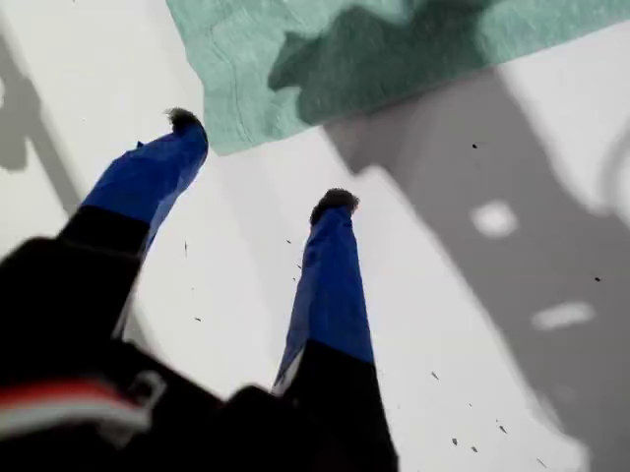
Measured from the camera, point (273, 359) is 11.0 in away.
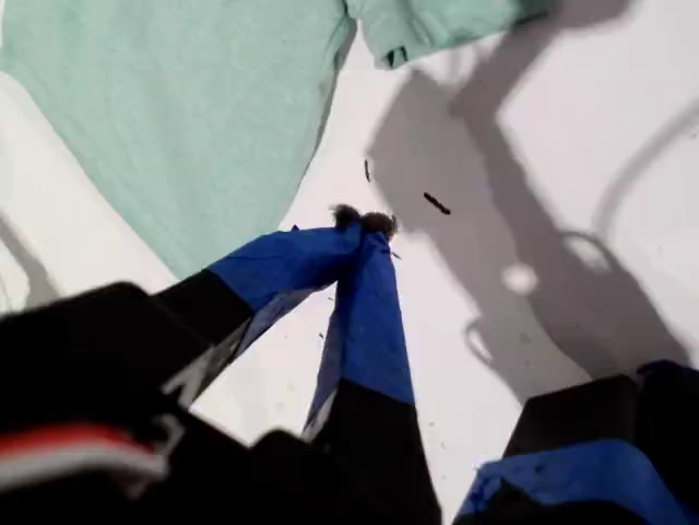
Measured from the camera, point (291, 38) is 9.7 in away.
